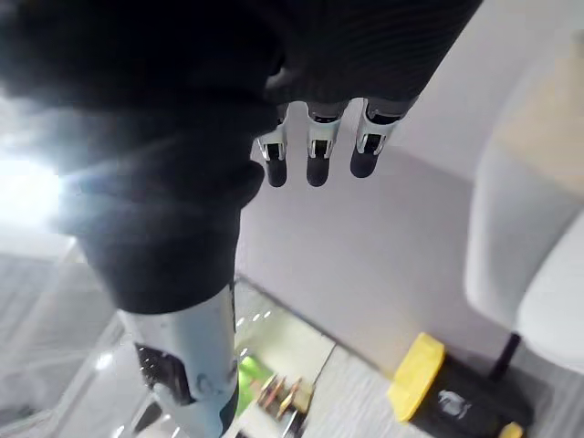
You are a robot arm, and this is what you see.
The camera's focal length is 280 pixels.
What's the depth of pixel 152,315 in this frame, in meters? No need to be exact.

roughly 0.06 m

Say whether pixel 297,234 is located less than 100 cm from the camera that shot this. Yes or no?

no

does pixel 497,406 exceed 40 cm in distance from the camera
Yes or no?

yes

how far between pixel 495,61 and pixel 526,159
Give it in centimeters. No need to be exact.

roughly 33 cm

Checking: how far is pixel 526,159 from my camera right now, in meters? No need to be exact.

roughly 0.76 m

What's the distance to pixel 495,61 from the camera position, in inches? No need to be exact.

roughly 33 in

